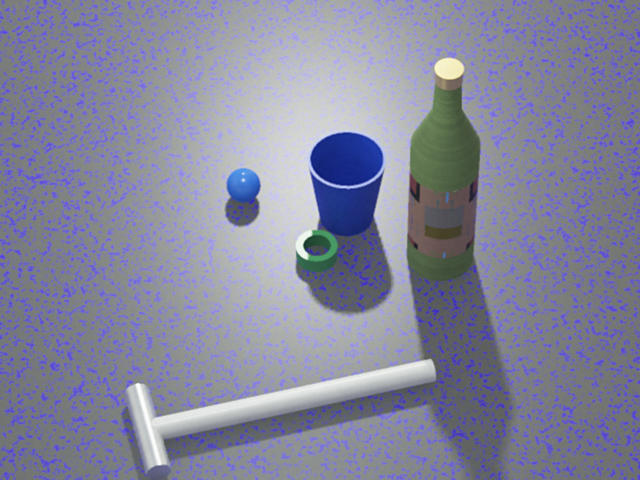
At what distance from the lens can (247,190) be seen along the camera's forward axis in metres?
2.90

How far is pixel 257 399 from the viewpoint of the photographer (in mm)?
2704

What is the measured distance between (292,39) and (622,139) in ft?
1.40

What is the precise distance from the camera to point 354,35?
122.05 inches

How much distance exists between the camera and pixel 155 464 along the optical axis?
264.8cm

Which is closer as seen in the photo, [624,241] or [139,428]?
[139,428]

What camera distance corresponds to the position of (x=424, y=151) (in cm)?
270.4

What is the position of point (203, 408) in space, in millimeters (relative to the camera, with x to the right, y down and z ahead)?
(-124, 180, 2699)

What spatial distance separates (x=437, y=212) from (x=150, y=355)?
1.155ft

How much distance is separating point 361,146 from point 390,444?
0.37 meters

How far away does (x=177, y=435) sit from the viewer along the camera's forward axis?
8.829 ft

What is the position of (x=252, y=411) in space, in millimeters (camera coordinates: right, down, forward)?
(-72, 183, 2699)

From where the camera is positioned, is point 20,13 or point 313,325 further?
point 20,13

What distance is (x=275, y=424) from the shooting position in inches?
106.85

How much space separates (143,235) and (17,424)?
29.5 cm

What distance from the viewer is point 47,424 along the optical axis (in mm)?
2715

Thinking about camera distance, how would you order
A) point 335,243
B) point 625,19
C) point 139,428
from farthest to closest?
point 625,19 > point 335,243 > point 139,428
